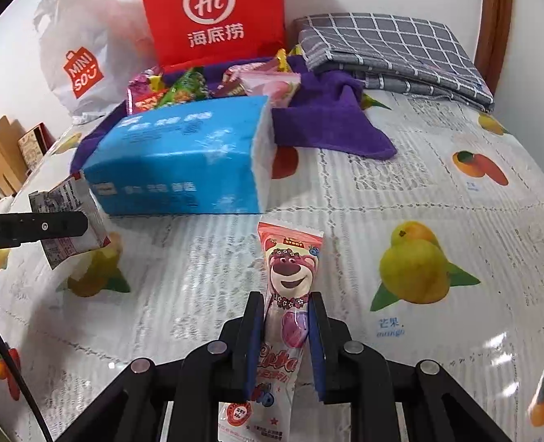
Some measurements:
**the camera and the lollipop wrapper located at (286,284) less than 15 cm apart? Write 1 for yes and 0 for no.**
1

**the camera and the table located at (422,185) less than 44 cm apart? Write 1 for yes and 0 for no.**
1

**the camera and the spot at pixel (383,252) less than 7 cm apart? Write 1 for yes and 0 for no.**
0

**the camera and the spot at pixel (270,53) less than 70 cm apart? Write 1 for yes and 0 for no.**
1

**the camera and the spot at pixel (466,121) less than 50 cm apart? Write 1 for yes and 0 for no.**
1

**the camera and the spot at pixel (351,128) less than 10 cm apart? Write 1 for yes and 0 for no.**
0

